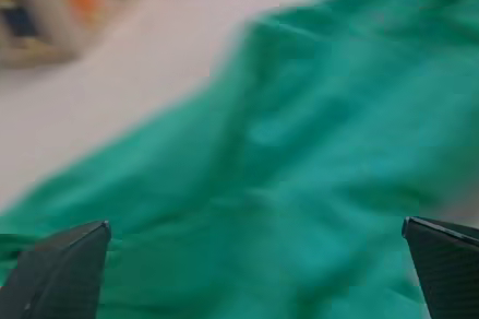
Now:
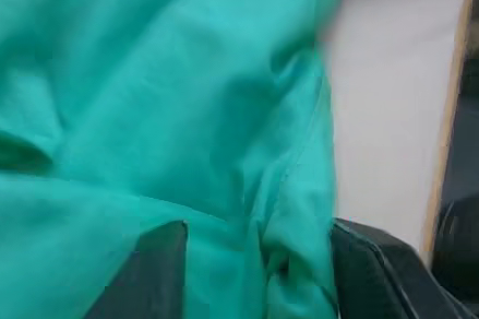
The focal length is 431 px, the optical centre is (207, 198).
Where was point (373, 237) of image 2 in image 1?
on the gripper
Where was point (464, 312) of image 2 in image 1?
on the gripper
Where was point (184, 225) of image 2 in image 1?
moved
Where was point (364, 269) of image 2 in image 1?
on the gripper
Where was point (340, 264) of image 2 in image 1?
on the gripper
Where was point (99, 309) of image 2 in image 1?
on the gripper
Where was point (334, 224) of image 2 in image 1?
on the gripper
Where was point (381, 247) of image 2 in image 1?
on the gripper
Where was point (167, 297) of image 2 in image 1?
on the gripper
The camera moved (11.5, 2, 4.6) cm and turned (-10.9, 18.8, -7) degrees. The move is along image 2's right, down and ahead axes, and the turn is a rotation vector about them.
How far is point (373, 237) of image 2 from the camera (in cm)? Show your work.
In image 1: it moves with the camera, so can't triangulate
Estimated depth ~ 8.2 cm
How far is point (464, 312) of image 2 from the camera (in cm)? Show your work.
In image 1: it moves with the camera, so can't triangulate
Estimated depth ~ 6.4 cm
